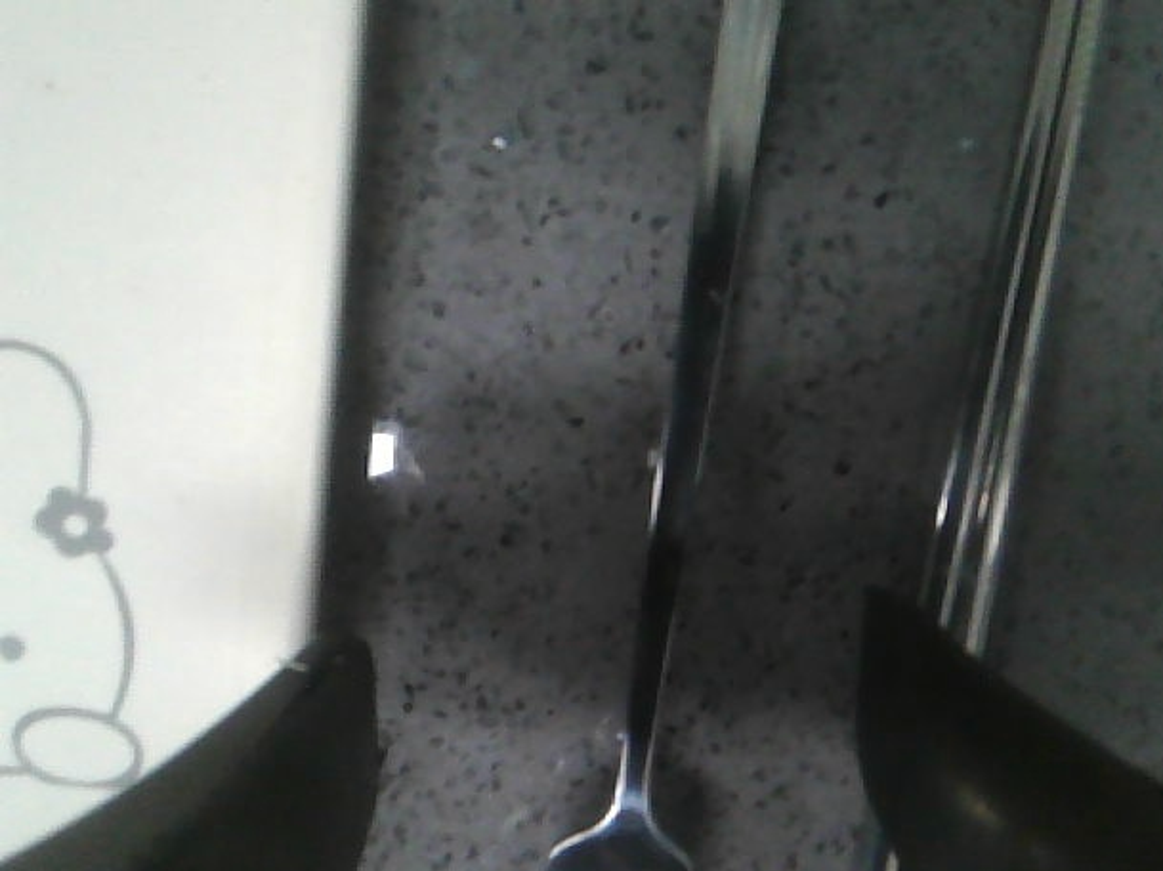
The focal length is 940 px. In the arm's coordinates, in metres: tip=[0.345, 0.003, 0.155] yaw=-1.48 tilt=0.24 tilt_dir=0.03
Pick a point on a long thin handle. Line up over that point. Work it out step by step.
Long thin handle: at (736, 144)
Going straight down, the gripper lands at: (623, 602)
Error right in the image ≈ 0.020 m
Error up in the image ≈ 0.073 m
Image right, in the arm's axes = (cos(yaw), sin(yaw)) = (cos(-1.48), sin(-1.48)) = (0.091, -0.996)
Image up, in the arm's axes = (-sin(yaw), cos(yaw)) = (0.996, 0.091)
Move = error right · image right + error up · image up = 0.020 · (0.091, -0.996) + 0.073 · (0.996, 0.091) = (0.075, -0.013) m
Target = tip + move = (0.345, 0.003) + (0.075, -0.013) = (0.420, -0.010) m
Distance to move = √(0.075² + (-0.013)²) = 0.076 m
Lined up already (within 0.02 m)? 0.076 ≥ 0.02, so no
